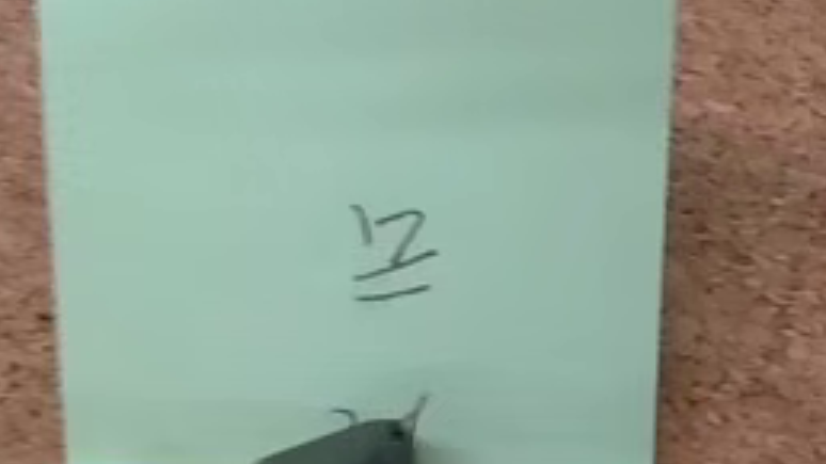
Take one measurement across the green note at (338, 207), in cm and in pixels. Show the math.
Physical size ≈ 5.0 cm
Opposite edges: (49, 197), (663, 219)
Size in pixels = √((663 - 49)² + (219 - 197)²) = 614 px
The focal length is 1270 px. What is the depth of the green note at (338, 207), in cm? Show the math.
Depth = focal length × physical size / size in pixels = 1270 × 5.0 / 614 = 10.3 cm
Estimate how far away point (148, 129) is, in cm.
10.1
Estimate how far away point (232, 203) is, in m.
0.103
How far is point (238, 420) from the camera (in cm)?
10.7
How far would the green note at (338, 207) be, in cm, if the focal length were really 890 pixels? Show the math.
Depth = focal length × physical size / size in pixels = 890 × 5.0 / 614 = 7.2 cm
